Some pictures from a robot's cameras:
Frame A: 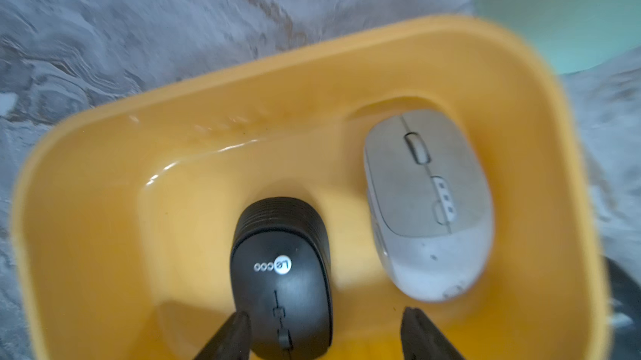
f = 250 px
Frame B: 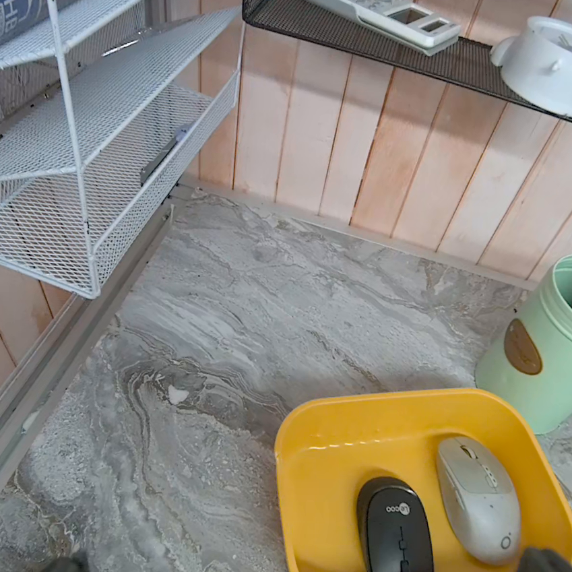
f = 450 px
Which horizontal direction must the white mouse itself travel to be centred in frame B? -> left
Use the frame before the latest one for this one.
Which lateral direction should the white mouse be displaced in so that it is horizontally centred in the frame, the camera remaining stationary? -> left
